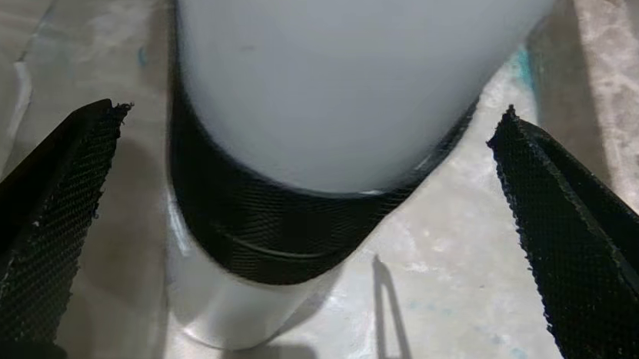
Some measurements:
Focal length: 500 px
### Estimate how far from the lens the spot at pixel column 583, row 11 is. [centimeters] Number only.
35.2

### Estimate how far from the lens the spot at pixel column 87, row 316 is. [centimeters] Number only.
23.6

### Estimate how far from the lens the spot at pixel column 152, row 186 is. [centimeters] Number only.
27.3

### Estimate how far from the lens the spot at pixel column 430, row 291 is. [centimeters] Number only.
29.0

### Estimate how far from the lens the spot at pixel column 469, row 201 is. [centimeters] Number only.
32.5

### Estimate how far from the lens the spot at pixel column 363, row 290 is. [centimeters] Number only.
28.0

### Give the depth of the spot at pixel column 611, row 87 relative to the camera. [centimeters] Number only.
32.7

